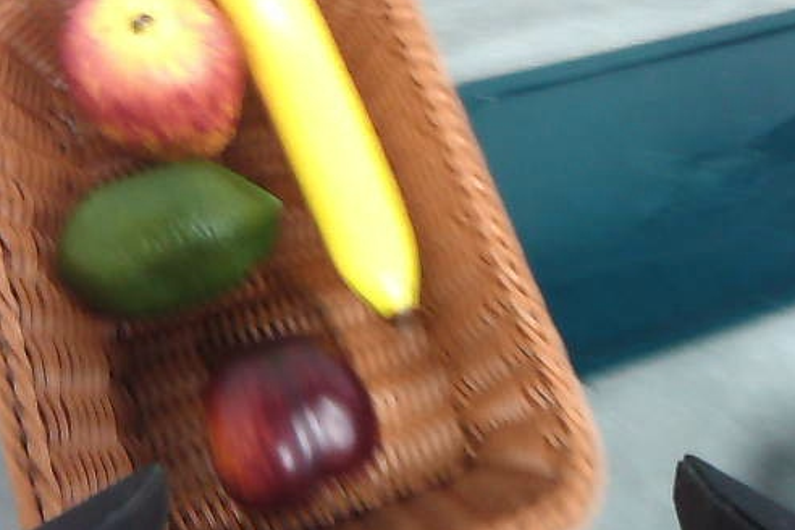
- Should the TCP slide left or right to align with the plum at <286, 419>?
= left
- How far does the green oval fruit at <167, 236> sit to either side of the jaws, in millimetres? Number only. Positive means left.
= 97
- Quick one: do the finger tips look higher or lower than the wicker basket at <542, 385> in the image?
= Lower
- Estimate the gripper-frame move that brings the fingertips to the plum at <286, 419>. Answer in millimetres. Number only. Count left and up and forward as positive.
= 49, -56, 120
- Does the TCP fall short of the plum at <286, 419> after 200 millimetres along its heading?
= No
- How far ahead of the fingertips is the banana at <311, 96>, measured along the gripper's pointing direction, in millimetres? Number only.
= 217
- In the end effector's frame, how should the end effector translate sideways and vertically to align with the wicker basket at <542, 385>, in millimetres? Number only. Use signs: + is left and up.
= -45, -58
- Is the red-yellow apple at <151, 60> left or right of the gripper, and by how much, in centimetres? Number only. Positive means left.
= 10.4
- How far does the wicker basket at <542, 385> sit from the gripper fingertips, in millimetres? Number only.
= 167
